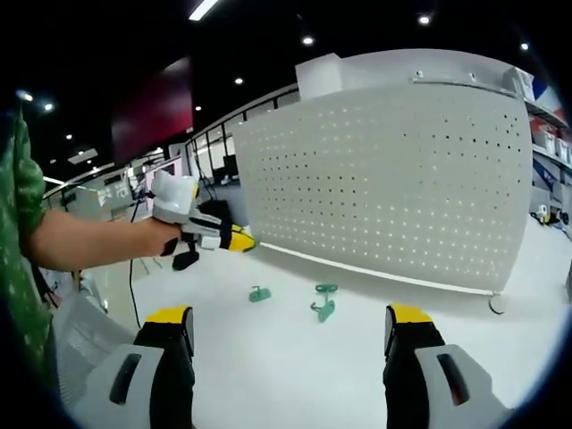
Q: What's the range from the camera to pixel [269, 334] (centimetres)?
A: About 26.8 centimeters from the camera.
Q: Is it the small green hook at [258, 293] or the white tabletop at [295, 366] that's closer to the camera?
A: Looks like the white tabletop.
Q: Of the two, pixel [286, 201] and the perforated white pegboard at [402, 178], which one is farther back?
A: My answer is pixel [286, 201].
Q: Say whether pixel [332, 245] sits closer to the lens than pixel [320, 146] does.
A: No.
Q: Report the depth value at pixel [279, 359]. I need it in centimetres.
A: 22.0 centimeters or so.
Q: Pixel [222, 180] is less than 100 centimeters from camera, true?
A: No.
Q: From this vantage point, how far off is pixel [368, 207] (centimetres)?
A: Pixel [368, 207] sits about 33.4 centimeters away.
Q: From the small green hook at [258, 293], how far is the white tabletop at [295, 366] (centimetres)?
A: That's roughly 17.5 centimeters.
